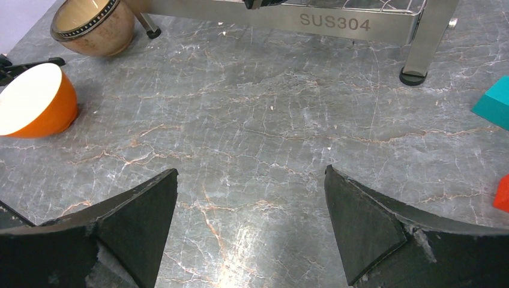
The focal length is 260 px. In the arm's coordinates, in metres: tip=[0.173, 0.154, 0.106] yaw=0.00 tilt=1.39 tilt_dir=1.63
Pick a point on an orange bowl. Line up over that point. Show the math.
Orange bowl: at (38, 97)
Going straight down, the gripper lands at: (284, 213)
Error right in the picture: about -0.340 m
Error up in the picture: about 0.177 m
Picture right, in the arm's axes = (cos(yaw), sin(yaw)) = (cos(0.00), sin(0.00)) = (1.000, 0.000)
Picture up, in the arm's axes = (-sin(yaw), cos(yaw)) = (0.000, 1.000)
Move = error right * picture right + error up * picture up = -0.340 * (1.000, 0.000) + 0.177 * (0.000, 1.000) = (-0.340, 0.177) m
New position = tip + move = (0.173, 0.154) + (-0.340, 0.177) = (-0.167, 0.331) m
Distance to move = sqrt((-0.340)^2 + 0.177^2) = 0.383 m
Lined up already (within 0.02 m)? 0.383 >= 0.02, so no
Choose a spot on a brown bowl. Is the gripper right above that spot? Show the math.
Brown bowl: at (92, 24)
Going straight down, the gripper lands at: (284, 213)
Error right in the picture: about -0.243 m
Error up in the picture: about 0.262 m
Picture right, in the arm's axes = (cos(yaw), sin(yaw)) = (cos(0.00), sin(0.00)) = (1.000, 0.000)
Picture up, in the arm's axes = (-sin(yaw), cos(yaw)) = (0.000, 1.000)
Move = error right * picture right + error up * picture up = -0.243 * (1.000, 0.000) + 0.262 * (0.000, 1.000) = (-0.243, 0.262) m
New position = tip + move = (0.173, 0.154) + (-0.243, 0.262) = (-0.070, 0.416) m
Distance to move = sqrt((-0.243)^2 + 0.262^2) = 0.357 m
Lined up (within 0.02 m)? 0.357 >= 0.02, so no
